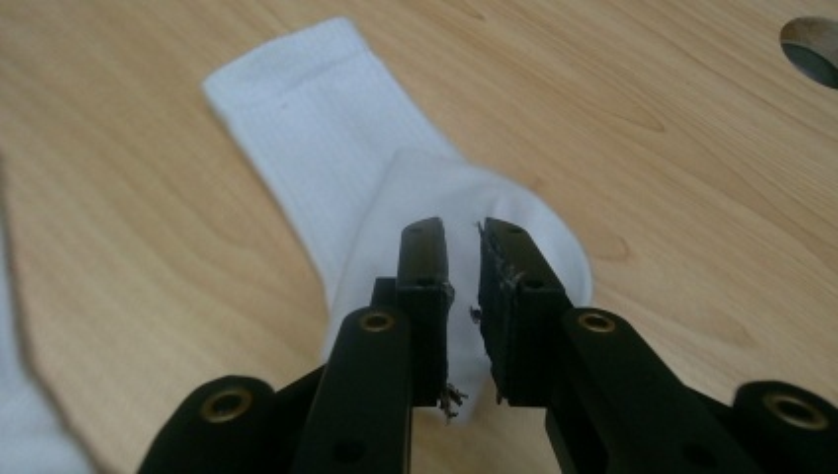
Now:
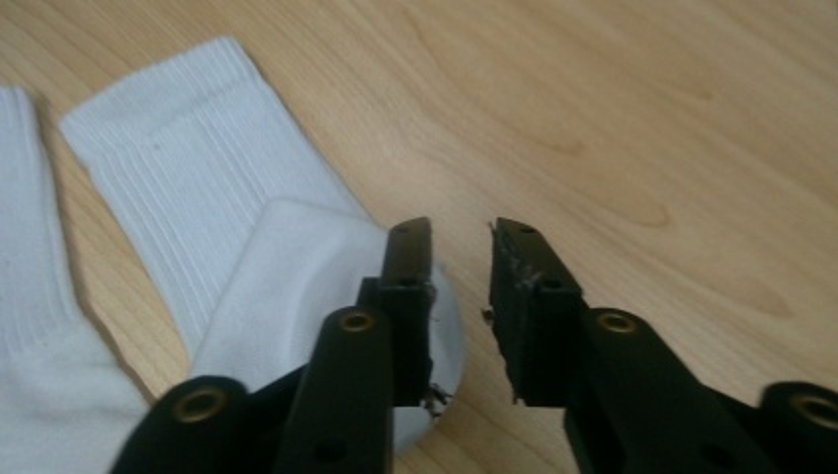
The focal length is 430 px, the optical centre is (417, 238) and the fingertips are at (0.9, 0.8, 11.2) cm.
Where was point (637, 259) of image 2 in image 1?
[600, 293]
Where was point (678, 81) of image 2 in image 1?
[632, 116]
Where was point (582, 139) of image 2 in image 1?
[540, 175]
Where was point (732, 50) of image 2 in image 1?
[681, 84]
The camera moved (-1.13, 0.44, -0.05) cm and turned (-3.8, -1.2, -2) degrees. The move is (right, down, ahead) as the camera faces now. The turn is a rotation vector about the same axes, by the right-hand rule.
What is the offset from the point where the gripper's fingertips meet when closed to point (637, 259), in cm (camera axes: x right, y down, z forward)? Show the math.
Match in image 1: (600, 293)
Lens distortion: small
With the camera's turn undone = (600, 293) rotated by (3.8, 1.2, 2) degrees = (608, 271)
Disparity in x = 608 - 637 = -29 px
Pixels from centre = 608 - 417 = 191 px
Depth = (focal length * move right - pixels from centre * move ahead) / disparity = (430 * (-1.13) - 191 * (-0.05)) / (-29) = (-485.9 - (-9.55)) / (-29) = -476.35 / (-29) = 16.4 cm
Right of the camera = (x - centre x) * depth / focal length = (637 - 417) * 16.4 / 430 = 8.4 cm
Down from the camera = (y - centre y) * depth / focal length = (259 - 238) * 16.4 / 430 = 0.8 cm
From the fingertips = (right, down, depth) - fingertips = (8.4, 0.8, 16.4) - (0.9, 0.8, 11.2) = (7.5, 0.0, 5.2) cm
Between the fingers? no
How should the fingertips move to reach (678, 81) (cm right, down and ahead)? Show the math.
Match in image 1: (632, 116)
Lens distortion: small
With the camera's turn undone = (632, 116) rotated by (3.8, 1.2, 2) degrees = (653, 91)
Disparity in x = 653 - 678 = -25 px
Pixels from centre = 653 - 417 = 236 px
Depth = (focal length * move right - pixels from centre * move ahead) / disparity = (430 * (-1.13) - 236 * (-0.05)) / (-25) = (-485.9 - (-11.8)) / (-25) = -474.1 / (-25) = 19.0 cm
Right of the camera: about 11.7 cm
Down from the camera: about -7.0 cm
From the fingertips = (right, down, depth) - fingertips = (11.7, -7.0, 19.0) - (0.9, 0.8, 11.2) = (10.8, -7.8, 7.8) cm
Between the fingers? no
